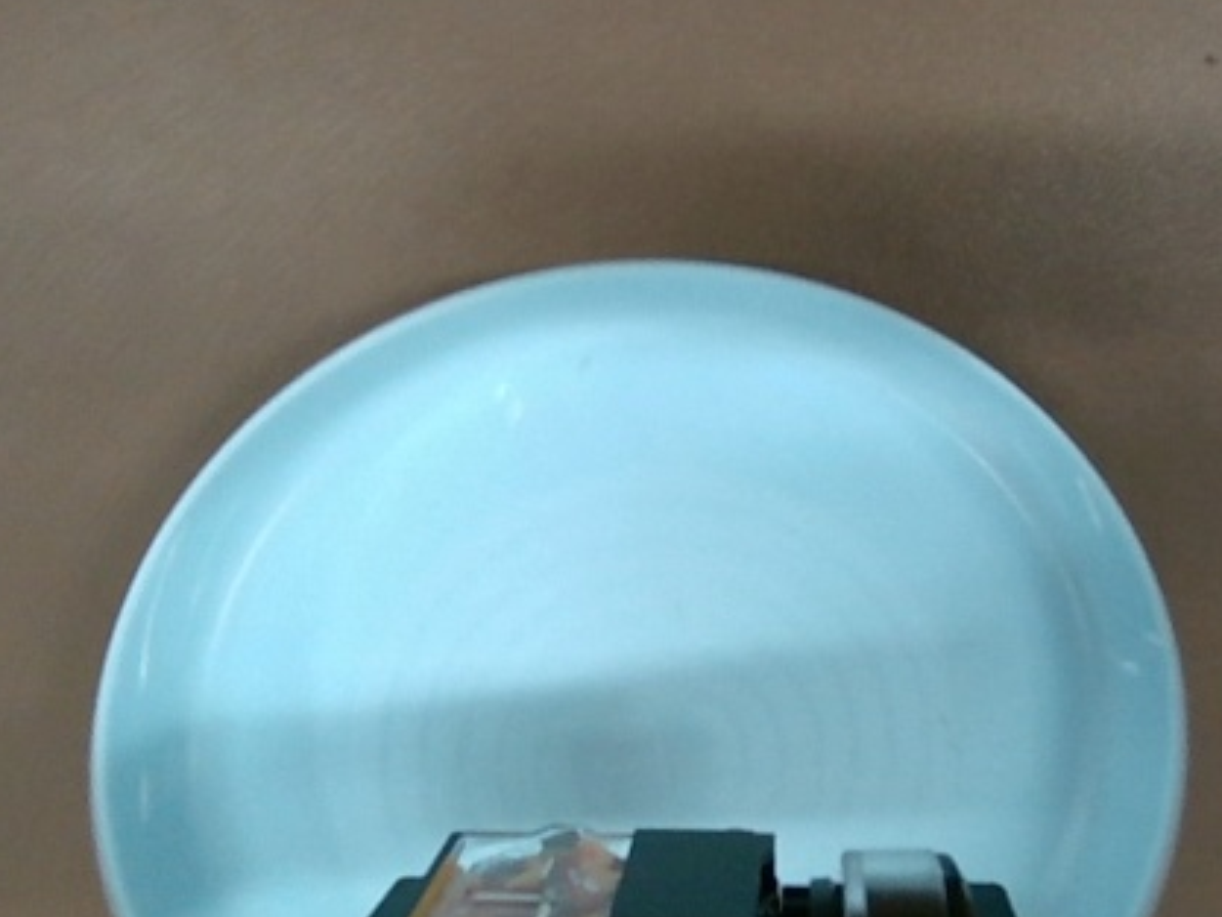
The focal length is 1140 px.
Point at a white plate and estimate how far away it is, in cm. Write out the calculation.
Position in the image: (637, 540)
Opposite edges: (109, 657), (1167, 619)
Span in the image = sqrt((1167 - 109)^2 + (657 - 619)^2) = 1059 px
True span: about 17.5 cm
Depth = focal length * true span / span in the image = 1140 * 17.5 / 1059 = 18.8 cm
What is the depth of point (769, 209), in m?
0.19
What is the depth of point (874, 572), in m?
0.20
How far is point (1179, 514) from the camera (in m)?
0.21
